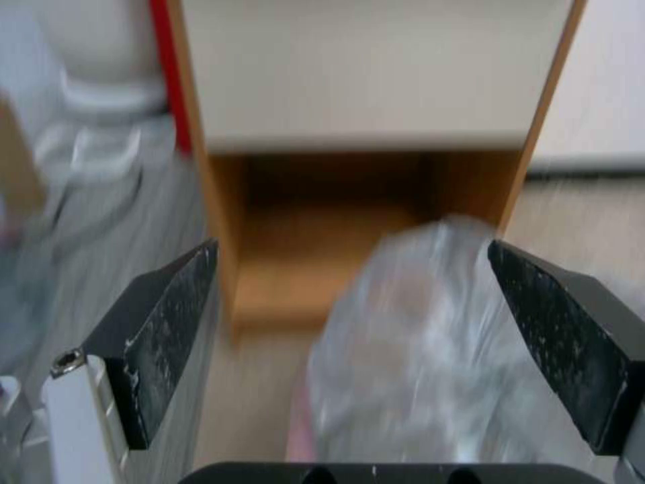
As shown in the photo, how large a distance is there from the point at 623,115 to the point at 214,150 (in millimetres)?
933

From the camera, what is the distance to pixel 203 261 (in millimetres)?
112

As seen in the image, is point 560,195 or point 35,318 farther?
point 560,195

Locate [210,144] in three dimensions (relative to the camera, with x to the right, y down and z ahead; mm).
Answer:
(-118, -77, 344)

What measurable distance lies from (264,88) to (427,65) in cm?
16.0

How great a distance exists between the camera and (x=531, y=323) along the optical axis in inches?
3.94

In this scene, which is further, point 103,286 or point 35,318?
point 103,286

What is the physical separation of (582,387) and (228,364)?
48.8 cm

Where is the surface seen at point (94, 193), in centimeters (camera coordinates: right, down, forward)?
(-53.5, -8.6, 76.2)

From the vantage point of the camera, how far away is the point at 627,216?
763mm

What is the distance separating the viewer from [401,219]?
623 millimetres

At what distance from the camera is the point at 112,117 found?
0.913m

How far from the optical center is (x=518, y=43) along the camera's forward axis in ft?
1.038

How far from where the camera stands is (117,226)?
69.7 cm

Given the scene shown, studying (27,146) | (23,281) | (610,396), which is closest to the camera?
(610,396)

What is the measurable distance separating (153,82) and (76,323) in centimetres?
57.2

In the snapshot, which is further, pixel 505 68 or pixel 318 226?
pixel 318 226

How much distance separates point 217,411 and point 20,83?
1.277m

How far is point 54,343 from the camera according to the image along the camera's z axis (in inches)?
20.45

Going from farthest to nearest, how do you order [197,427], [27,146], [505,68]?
[27,146], [197,427], [505,68]

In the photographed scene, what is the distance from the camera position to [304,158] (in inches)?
28.04

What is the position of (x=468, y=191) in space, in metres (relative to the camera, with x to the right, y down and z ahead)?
(0.231, -0.060, 0.519)
